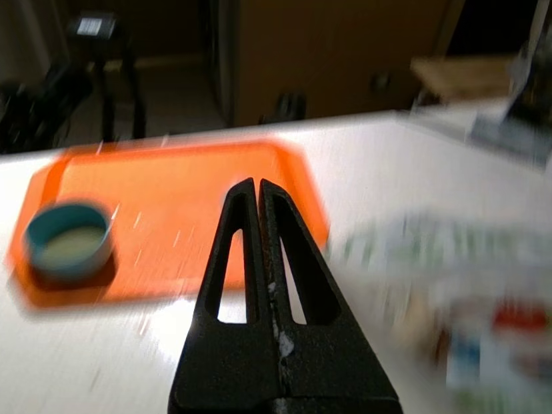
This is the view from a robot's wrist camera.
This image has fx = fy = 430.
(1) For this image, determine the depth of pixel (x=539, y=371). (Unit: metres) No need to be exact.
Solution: 0.43
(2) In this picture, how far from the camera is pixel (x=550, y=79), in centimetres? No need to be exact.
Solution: 80
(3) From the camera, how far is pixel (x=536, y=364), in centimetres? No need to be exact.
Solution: 44
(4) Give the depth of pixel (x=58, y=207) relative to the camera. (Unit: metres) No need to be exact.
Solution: 0.55
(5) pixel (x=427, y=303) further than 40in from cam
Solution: no
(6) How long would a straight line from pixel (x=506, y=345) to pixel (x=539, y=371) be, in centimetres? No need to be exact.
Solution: 3
